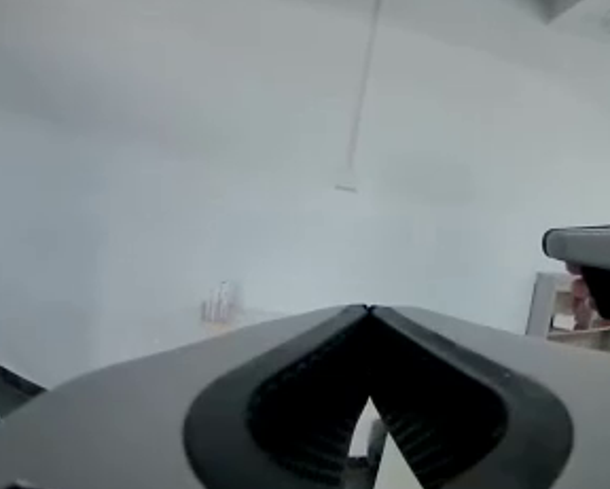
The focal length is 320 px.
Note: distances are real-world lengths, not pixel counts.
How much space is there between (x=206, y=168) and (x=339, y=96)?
61.9cm

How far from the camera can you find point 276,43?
1.186 m

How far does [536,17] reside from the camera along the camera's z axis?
1.155 meters

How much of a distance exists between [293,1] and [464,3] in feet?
2.892

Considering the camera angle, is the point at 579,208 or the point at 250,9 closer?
the point at 250,9

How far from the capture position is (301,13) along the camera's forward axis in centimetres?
116.4

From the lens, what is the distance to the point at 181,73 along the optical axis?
1201mm

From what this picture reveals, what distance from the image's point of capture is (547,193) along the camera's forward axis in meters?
1.303

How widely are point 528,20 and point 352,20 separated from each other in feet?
3.393

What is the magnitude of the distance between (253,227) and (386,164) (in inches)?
23.61

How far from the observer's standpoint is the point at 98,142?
124.2 centimetres

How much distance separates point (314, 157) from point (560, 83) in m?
1.413

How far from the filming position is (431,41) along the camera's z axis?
118.3 centimetres

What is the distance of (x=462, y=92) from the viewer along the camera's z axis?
4.005ft

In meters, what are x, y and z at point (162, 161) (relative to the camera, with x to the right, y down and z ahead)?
(-0.585, -0.305, 1.256)

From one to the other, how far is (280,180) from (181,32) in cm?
78.6

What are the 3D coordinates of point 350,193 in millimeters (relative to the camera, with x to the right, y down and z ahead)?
(181, -202, 1283)

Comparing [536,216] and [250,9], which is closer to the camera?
[250,9]

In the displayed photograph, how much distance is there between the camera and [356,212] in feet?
4.246

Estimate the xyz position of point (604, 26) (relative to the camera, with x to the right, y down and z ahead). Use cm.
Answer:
(189.9, -129.0, 114.2)
